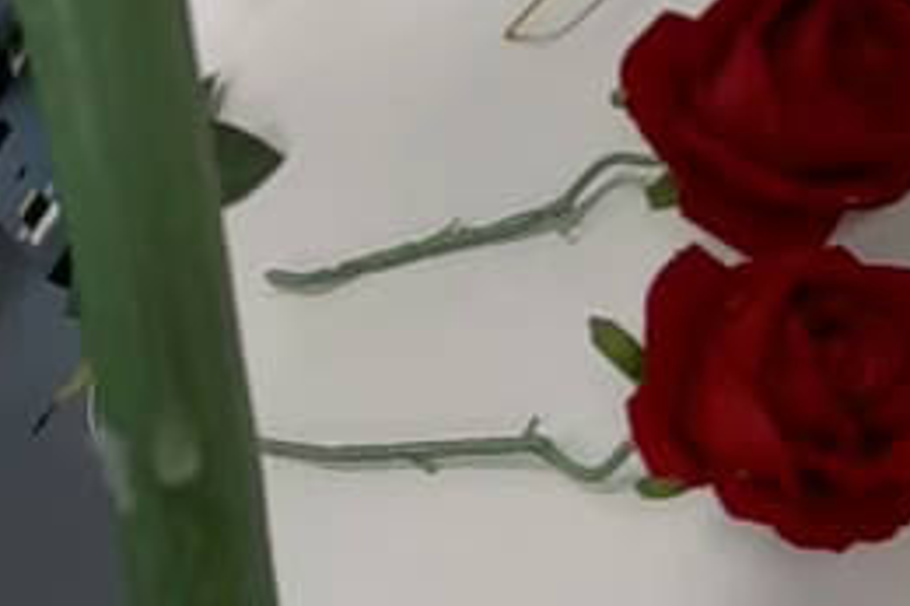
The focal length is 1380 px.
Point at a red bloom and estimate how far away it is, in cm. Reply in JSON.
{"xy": [817, 401], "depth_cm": 34.6}
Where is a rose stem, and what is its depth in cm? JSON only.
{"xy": [572, 204], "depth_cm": 51.1}
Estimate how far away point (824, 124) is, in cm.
39.2
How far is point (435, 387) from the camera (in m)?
0.528
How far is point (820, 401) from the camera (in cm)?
34.6
